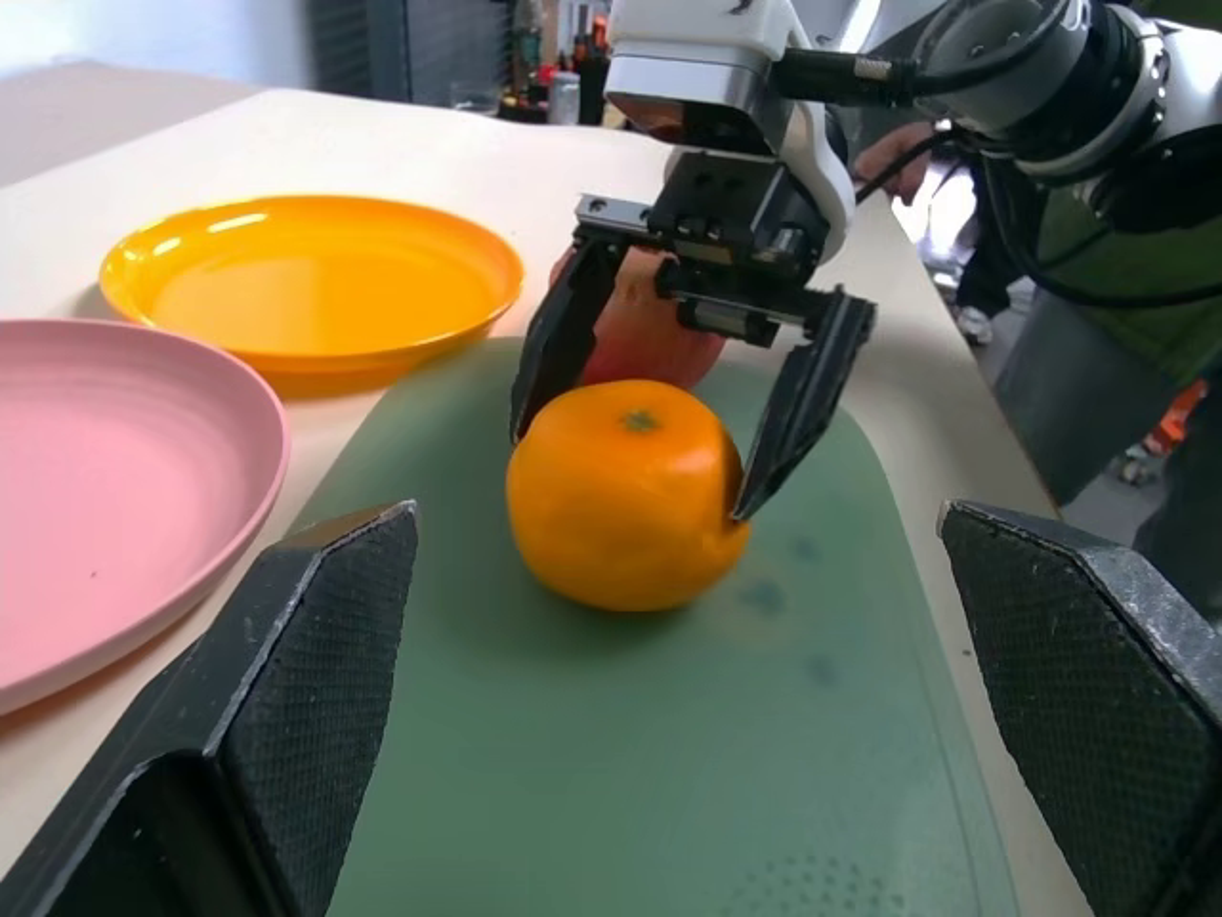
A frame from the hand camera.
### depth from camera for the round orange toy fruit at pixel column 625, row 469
That's 20.1 centimetres.

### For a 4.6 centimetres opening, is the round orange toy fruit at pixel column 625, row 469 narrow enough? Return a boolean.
False

